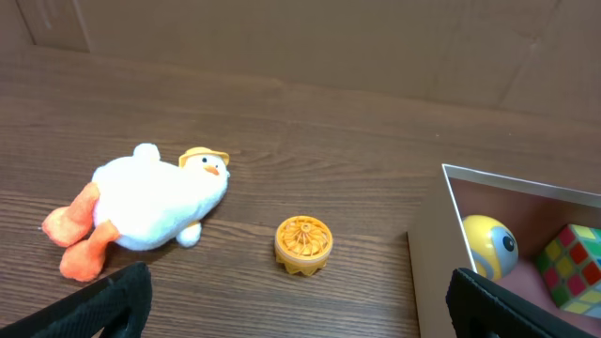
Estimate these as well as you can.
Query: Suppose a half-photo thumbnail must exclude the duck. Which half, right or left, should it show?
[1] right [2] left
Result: 1
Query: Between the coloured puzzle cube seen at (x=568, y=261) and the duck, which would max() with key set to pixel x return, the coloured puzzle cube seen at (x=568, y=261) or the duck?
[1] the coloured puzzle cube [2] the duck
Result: 1
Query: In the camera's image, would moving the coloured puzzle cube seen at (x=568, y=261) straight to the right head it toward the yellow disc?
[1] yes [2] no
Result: 2
